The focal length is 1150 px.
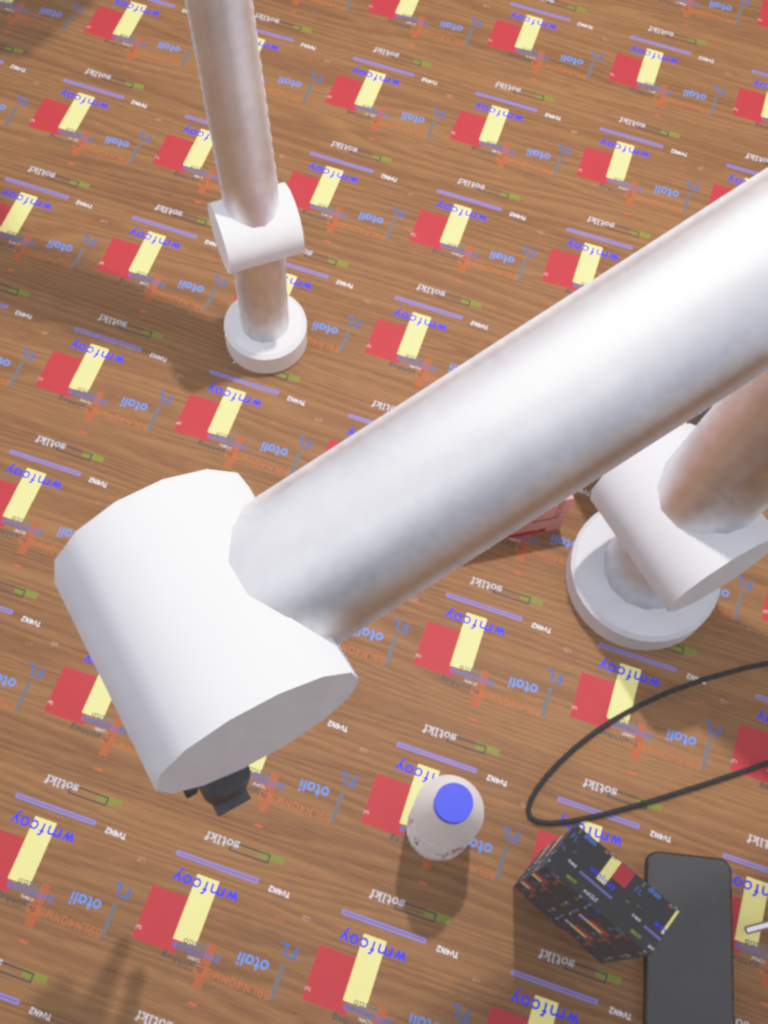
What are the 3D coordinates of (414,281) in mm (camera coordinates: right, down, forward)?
(33, -248, 1234)

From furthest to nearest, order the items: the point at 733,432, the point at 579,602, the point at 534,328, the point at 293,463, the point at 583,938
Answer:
the point at 293,463, the point at 579,602, the point at 583,938, the point at 733,432, the point at 534,328

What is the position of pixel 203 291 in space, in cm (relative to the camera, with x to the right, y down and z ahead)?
(-19.2, -23.4, 121.7)

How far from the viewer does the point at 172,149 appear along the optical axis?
1290 mm

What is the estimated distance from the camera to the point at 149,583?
1.706 feet

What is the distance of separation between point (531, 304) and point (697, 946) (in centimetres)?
65.3

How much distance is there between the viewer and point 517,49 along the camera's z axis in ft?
4.498

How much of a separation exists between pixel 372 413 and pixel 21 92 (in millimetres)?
573

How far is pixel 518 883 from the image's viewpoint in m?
0.960

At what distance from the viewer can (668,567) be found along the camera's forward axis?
921 millimetres

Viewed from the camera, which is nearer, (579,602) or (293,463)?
(579,602)

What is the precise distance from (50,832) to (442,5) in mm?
1044

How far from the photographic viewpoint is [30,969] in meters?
0.948

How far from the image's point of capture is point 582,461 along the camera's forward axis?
530 millimetres

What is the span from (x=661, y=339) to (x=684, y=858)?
2.058 feet

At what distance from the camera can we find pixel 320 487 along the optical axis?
1.748 feet

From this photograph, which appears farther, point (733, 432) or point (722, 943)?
point (722, 943)
